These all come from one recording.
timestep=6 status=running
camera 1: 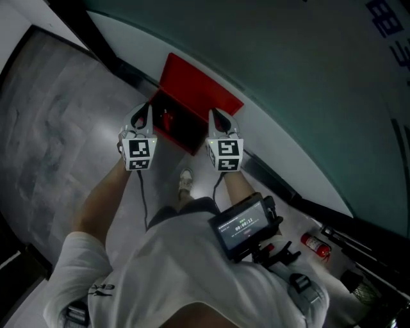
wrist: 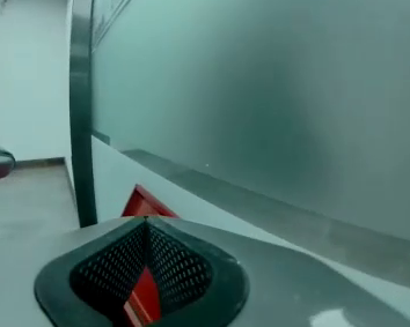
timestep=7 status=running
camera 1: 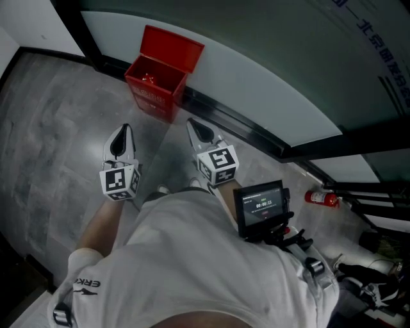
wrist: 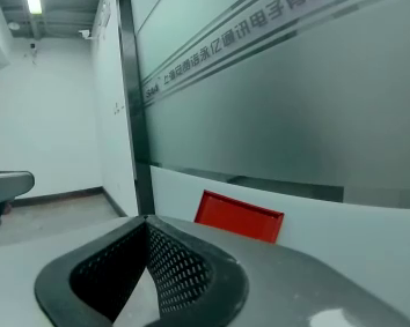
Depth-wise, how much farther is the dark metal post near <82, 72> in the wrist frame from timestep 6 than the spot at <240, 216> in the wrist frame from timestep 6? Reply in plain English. Relative to the spot at <240, 216> in the wrist frame from timestep 6, the dark metal post near <82, 72> in the wrist frame from timestep 6 is further back by 17.3 in.
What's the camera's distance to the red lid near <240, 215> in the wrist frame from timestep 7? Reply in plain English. Relative to the camera, the red lid near <240, 215> in the wrist frame from timestep 7 sits at a depth of 27.7 in.
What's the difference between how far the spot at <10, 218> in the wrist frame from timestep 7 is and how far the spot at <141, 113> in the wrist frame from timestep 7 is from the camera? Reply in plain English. Relative to the camera, the spot at <10, 218> in the wrist frame from timestep 7 is deeper than the spot at <141, 113> in the wrist frame from timestep 7 by 11.1 in.
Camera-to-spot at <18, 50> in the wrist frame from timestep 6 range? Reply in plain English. The depth of the spot at <18, 50> in the wrist frame from timestep 6 is 50.2 in.
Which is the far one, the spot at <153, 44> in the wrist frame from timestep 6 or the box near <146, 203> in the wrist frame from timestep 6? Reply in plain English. Of the spot at <153, 44> in the wrist frame from timestep 6 and the box near <146, 203> in the wrist frame from timestep 6, the one with the larger depth is the box near <146, 203> in the wrist frame from timestep 6.
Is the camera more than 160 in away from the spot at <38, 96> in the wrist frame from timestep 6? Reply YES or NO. NO.
